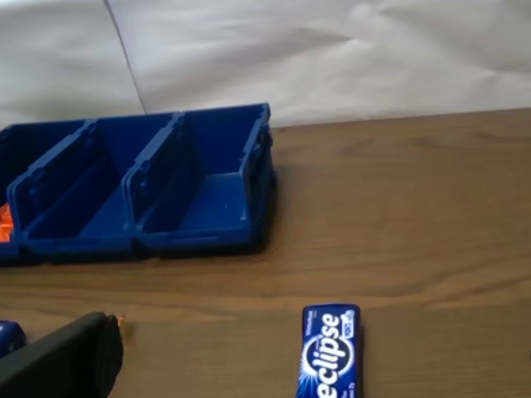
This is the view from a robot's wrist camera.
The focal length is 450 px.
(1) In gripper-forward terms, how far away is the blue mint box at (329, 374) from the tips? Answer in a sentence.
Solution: The blue mint box at (329, 374) is 9.9 centimeters ahead.
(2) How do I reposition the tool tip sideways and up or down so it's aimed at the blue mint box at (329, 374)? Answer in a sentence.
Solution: Jog 0.3 centimeters to the left and 14.6 centimeters down.
